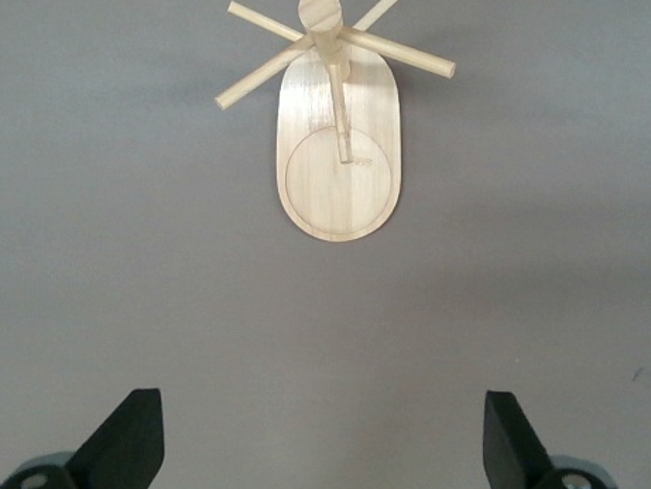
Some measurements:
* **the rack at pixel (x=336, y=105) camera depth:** 47.1 cm
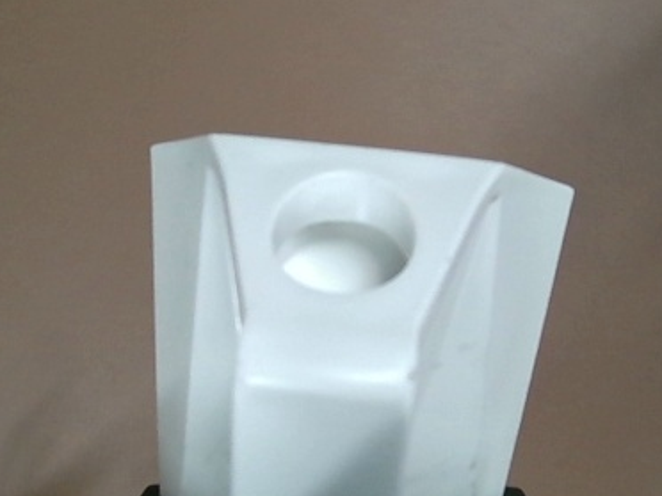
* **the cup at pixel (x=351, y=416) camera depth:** 9.5 cm
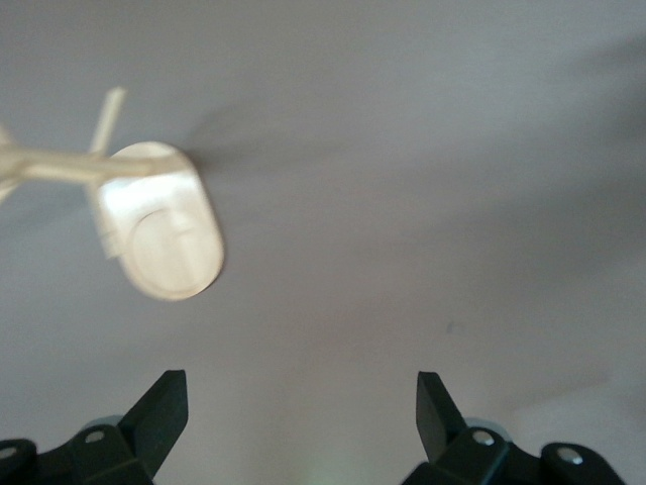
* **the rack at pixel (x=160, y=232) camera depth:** 53.6 cm
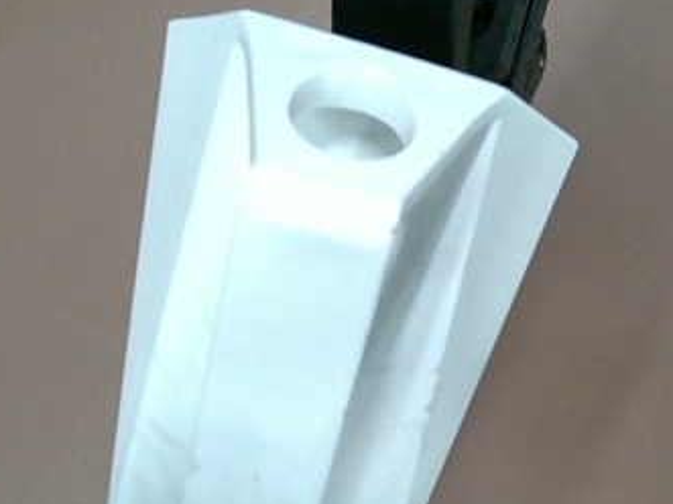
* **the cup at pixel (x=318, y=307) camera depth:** 12.8 cm
